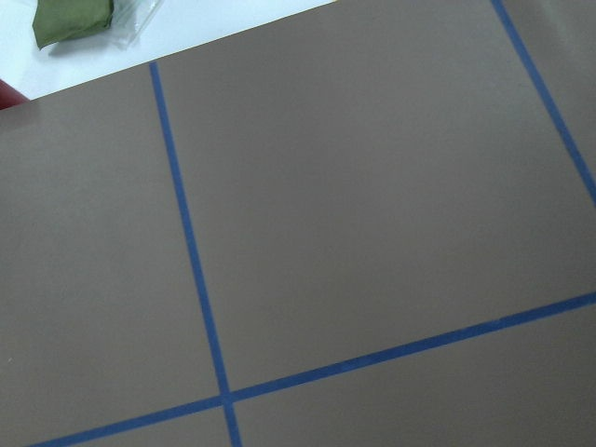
So how far away from us is the spot at pixel (104, 68) in this picture? Roughly is fine. 25 inches
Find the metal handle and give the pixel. No metal handle in this image
Let me know the depth of the green pouch. Roughly is fine. 25 inches
I want to know how far the spot at pixel (216, 304) is from the camera. Roughly is fine. 17 inches
